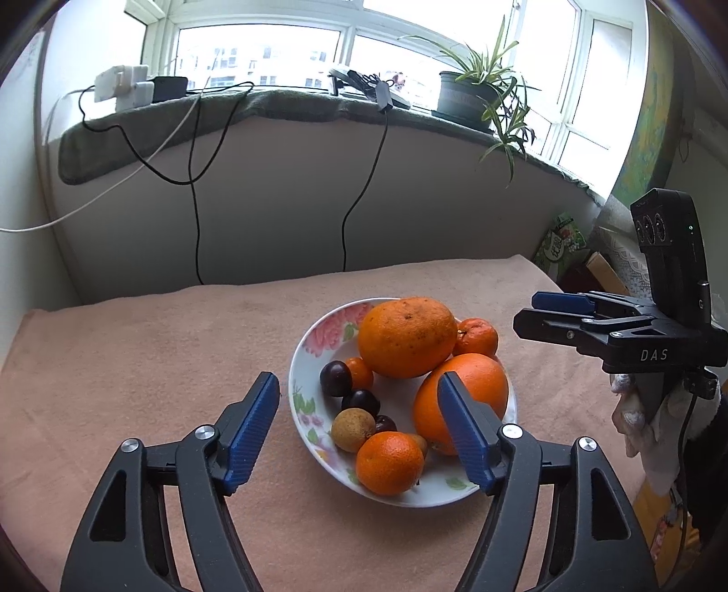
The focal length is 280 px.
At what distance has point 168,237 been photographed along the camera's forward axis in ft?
1.077

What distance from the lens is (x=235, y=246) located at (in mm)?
387

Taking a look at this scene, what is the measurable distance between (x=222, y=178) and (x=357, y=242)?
25.0cm

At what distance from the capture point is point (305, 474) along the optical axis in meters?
0.159

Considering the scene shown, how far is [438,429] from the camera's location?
0.154 meters

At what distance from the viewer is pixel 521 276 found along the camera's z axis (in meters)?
0.411

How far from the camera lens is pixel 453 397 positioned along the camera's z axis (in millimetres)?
96

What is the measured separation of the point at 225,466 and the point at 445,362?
15.9cm

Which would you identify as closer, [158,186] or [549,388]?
[549,388]

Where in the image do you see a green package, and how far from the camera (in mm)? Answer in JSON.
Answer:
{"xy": [562, 241], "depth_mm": 676}

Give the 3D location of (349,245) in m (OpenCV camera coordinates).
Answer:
(-0.016, -0.098, 0.472)

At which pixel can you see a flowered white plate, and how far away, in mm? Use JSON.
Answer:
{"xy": [300, 364], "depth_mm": 191}

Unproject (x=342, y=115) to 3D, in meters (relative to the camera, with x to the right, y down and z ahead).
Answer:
(-0.022, -0.256, 0.320)

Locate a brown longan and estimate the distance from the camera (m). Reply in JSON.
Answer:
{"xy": [352, 429], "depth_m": 0.150}

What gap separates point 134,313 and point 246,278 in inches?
8.75

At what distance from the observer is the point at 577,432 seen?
0.200 meters

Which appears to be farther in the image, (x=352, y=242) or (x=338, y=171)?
(x=352, y=242)

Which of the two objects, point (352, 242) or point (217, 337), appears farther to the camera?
point (352, 242)

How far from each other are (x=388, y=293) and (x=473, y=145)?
358mm

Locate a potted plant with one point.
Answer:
[473,91]

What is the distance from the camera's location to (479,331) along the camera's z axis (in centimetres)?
20.8
